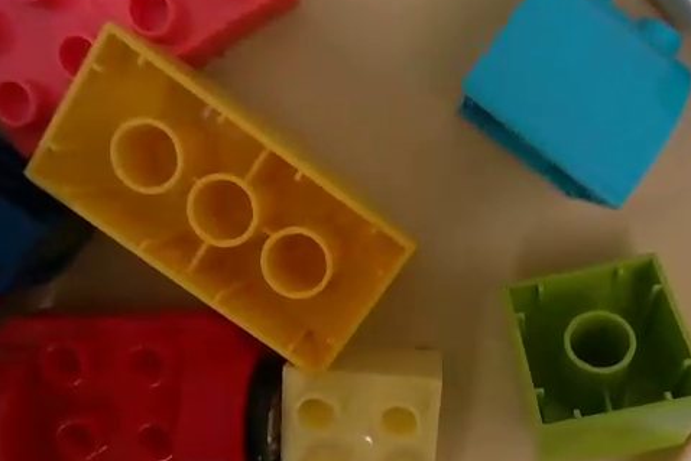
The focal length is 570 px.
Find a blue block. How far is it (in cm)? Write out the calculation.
Position in the image: (581, 85)
Edges: (507, 24), (666, 142)
Size in the image = √((666 − 507)² + (142 − 24)²) = 198 px
True size ≈ 3.3 cm
Distance = focal length × true size ÷ size in the image = 570 × 3.3 ÷ 198 = 9.5 cm
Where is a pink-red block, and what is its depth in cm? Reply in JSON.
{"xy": [127, 15], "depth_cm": 10.3}
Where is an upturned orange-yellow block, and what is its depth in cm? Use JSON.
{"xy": [229, 194], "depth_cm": 10.5}
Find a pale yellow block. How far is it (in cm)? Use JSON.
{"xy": [360, 454], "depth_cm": 11.7}
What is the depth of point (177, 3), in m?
0.105
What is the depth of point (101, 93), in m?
0.098
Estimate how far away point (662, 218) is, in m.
0.124
